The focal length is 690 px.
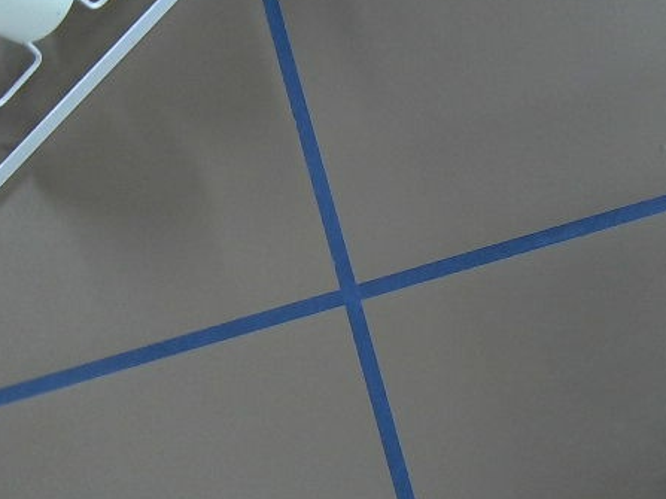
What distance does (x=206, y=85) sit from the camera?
440mm

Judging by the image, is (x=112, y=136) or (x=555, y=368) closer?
(x=555, y=368)

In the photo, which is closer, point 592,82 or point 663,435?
point 663,435

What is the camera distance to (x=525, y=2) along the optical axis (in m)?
0.422

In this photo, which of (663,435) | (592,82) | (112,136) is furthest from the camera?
(112,136)

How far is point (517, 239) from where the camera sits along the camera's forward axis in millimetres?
408

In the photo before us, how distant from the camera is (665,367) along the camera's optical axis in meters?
0.391

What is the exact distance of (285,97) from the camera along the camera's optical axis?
43.4cm

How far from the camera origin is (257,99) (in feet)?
1.430

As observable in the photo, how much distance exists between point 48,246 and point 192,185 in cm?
9.6

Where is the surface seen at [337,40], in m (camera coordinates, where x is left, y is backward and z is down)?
(-0.003, -0.433, -0.130)

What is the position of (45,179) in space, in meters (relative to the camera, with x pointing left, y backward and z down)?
(0.178, -0.446, -0.044)

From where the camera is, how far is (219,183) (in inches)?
17.05

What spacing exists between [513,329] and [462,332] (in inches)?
1.18

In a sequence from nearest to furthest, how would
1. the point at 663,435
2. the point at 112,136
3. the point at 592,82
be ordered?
the point at 663,435, the point at 592,82, the point at 112,136

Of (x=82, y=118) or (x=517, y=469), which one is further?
(x=82, y=118)

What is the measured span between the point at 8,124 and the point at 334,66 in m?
0.207

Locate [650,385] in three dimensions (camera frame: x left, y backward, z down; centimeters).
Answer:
(-18.5, -39.1, 7.9)

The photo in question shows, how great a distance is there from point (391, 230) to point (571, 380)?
13.8 cm

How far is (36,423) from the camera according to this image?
431 millimetres

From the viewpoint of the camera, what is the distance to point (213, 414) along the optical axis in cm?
41.9

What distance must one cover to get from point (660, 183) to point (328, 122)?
0.205 metres

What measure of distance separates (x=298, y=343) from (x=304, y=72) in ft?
0.549
